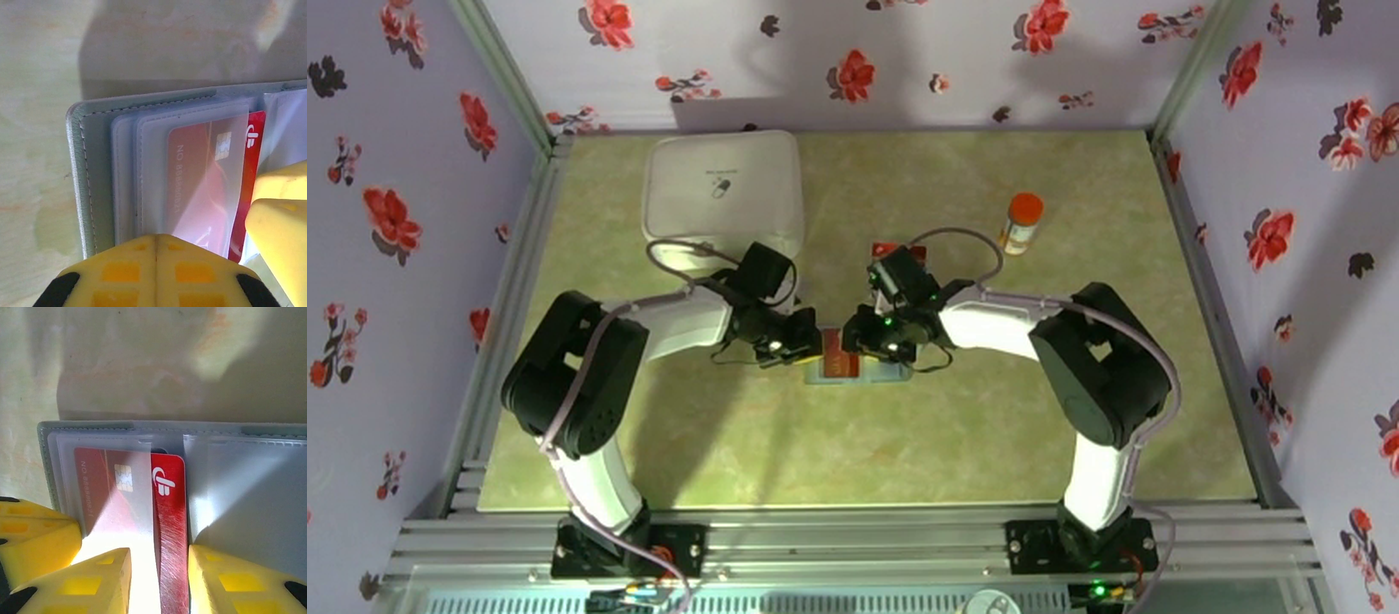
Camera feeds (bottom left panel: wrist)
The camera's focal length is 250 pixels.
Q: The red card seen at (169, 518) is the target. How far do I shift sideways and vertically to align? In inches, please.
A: 0.1 inches right, 0.5 inches up
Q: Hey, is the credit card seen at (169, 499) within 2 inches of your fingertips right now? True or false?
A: True
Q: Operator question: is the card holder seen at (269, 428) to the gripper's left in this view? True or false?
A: False
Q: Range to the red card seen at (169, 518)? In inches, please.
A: Roughly 3.6 inches
